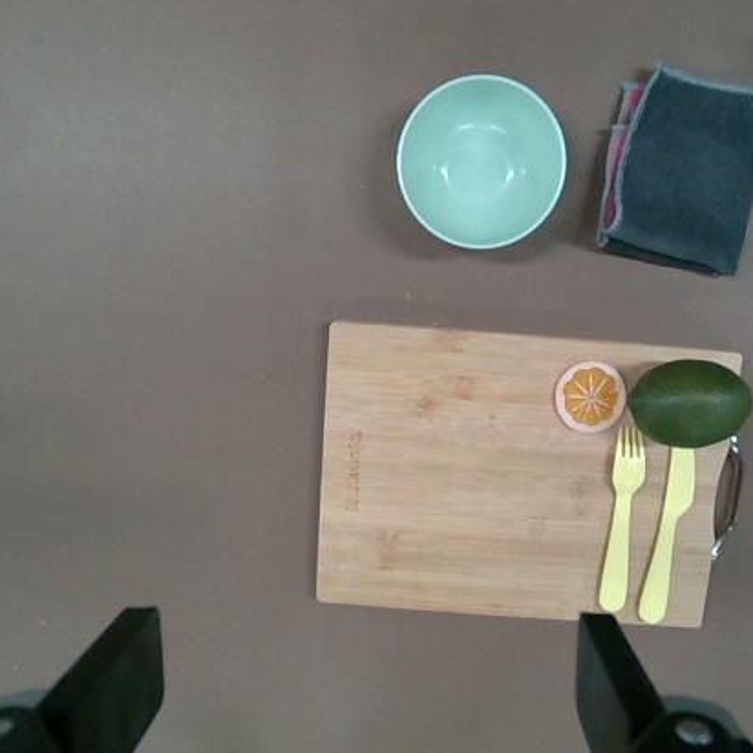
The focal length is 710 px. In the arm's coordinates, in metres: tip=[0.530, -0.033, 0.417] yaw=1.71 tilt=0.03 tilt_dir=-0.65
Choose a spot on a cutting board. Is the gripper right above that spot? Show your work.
Cutting board: at (456, 481)
Going straight down, the gripper lands at: (414, 377)
Offset right in the picture: about 0.032 m
Offset up in the picture: about -0.086 m
Picture right, in the arm's axes = (cos(yaw), sin(yaw)) = (cos(1.71), sin(1.71)) = (-0.139, 0.990)
Picture up, in the arm's axes = (-sin(yaw), cos(yaw)) = (-0.990, -0.139)
Move = offset right * picture right + offset up * picture up = 0.032 * (-0.139, 0.990) + (-0.086) * (-0.990, -0.139) = (0.081, 0.044) m
Goal = tip + move = (0.530, -0.033) + (0.081, 0.044) = (0.611, 0.011) m
Distance to move = sqrt(0.081^2 + 0.044^2) = 0.092 m
Lined up (within 0.02 m)? 0.092 >= 0.02, so no
